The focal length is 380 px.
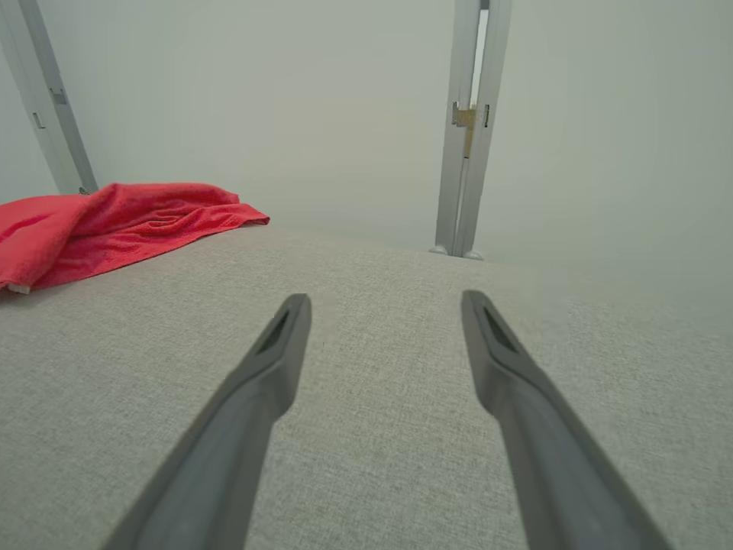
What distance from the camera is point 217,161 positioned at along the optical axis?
857 mm

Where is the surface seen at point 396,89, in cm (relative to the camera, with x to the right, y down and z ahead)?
(5.2, -31.8, 64.3)

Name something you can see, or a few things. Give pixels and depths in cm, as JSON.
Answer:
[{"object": "garment", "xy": [74, 228], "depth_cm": 37.9}]

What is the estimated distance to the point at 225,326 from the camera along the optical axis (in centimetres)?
30.8

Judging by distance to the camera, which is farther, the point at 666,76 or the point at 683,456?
the point at 666,76

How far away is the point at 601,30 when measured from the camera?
507 mm

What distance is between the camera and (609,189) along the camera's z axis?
0.592 m

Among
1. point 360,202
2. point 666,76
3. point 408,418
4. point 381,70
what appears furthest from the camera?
point 360,202

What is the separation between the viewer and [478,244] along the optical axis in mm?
719

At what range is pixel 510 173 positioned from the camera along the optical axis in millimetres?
638

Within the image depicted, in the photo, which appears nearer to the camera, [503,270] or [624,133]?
[503,270]

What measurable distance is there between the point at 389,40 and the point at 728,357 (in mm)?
609

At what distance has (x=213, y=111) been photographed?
80.0 cm

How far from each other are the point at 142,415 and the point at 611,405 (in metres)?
0.301

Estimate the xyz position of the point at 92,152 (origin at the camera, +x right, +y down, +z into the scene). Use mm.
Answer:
(-734, -329, 997)

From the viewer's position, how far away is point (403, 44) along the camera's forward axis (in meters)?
0.606

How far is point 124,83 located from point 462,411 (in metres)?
1.021

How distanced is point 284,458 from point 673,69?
26.32 inches
